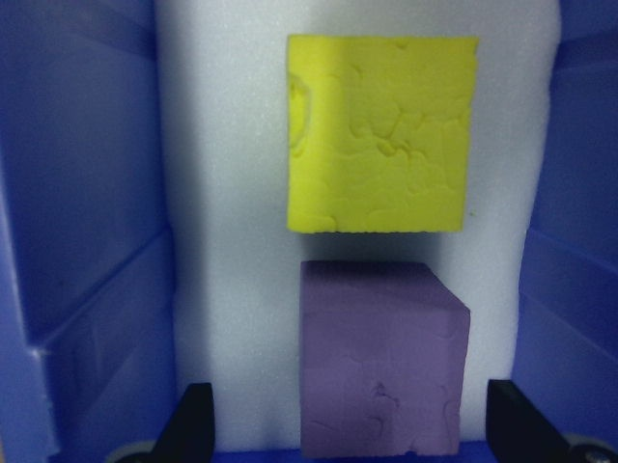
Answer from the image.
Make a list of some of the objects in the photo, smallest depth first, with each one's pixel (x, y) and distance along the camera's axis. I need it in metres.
1. blue plastic bin: [87, 363], 0.132 m
2. yellow foam cube: [379, 127], 0.140 m
3. purple foam cube: [384, 344], 0.161 m

